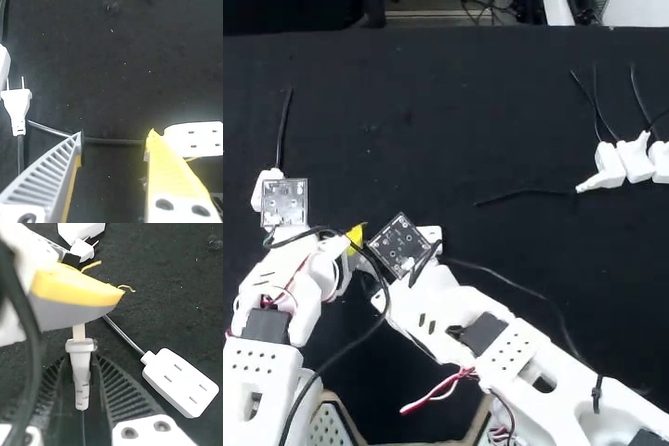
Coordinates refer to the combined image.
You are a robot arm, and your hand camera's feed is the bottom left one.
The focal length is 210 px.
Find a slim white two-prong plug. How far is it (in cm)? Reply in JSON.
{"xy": [78, 378], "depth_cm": 12.2}
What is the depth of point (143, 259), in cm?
23.0
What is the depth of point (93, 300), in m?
0.090
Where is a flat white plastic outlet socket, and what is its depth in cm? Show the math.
Location: (180, 381)
Opposite edges: (163, 396), (189, 363)
Apparent size = sqrt((189 - 163)^2 + (396 - 363)^2) = 42 px
Real size ≈ 3.1 cm
Depth = focal length * real size / apparent size = 210 * 3.1 / 42 = 15.5 cm
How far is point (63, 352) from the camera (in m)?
0.186
